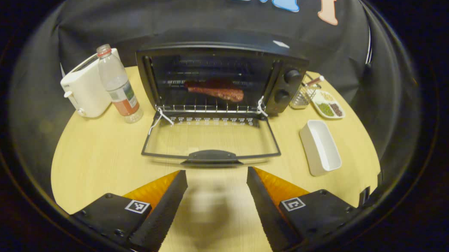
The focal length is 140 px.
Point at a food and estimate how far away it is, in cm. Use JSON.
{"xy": [218, 87], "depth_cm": 29.8}
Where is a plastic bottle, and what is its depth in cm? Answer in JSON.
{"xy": [113, 74], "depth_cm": 21.6}
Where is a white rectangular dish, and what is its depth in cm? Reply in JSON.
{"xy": [314, 128], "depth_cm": 29.4}
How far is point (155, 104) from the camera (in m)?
0.31
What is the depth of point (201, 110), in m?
0.33
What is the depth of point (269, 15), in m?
0.42
